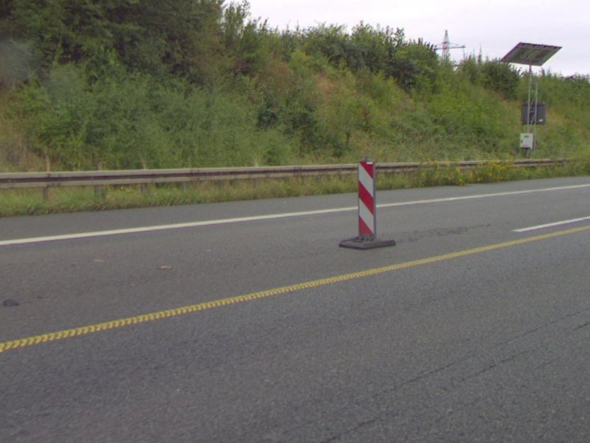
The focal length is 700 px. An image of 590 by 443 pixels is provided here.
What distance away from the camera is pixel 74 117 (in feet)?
63.7

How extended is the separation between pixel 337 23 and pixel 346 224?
29.7 meters

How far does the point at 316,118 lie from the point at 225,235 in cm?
1664

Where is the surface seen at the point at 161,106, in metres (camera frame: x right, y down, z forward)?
(-4.24, -3.51, 22.08)

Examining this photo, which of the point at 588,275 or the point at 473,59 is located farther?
the point at 473,59

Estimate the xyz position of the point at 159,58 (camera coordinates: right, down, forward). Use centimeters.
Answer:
(-462, -539, 2368)

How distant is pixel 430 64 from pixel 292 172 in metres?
25.0

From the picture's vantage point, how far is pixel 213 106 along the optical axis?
22.0 m

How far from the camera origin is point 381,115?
32.5 metres

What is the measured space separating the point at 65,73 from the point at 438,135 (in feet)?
66.2

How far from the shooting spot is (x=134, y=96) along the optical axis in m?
20.1

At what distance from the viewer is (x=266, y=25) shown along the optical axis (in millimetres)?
30359

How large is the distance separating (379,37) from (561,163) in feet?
36.1

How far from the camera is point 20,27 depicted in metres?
21.0

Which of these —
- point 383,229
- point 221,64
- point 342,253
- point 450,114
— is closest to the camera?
point 342,253

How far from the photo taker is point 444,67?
4468 centimetres

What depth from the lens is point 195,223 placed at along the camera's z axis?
1200 cm

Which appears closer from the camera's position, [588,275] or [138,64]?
[588,275]

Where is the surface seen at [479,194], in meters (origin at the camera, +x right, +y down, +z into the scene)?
(4.88, -0.77, 20.56)

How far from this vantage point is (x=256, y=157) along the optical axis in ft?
67.6

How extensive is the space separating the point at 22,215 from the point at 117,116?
8120mm

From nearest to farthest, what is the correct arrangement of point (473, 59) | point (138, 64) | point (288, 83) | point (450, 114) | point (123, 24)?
point (123, 24), point (138, 64), point (288, 83), point (450, 114), point (473, 59)

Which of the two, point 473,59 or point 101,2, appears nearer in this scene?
point 101,2
